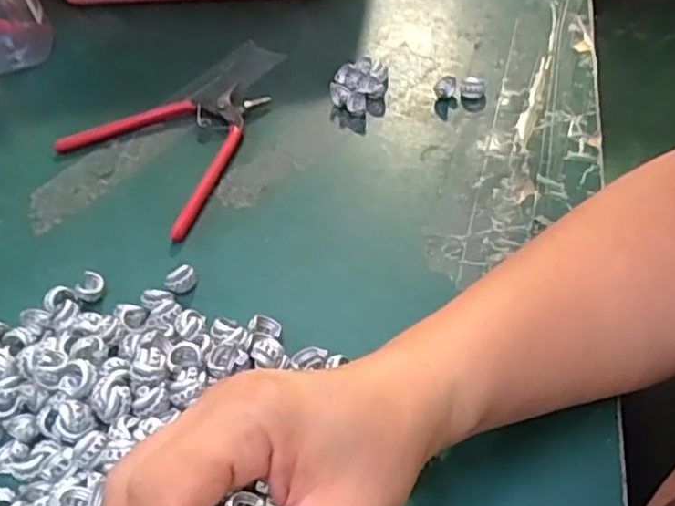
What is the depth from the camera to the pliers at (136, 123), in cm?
45.5
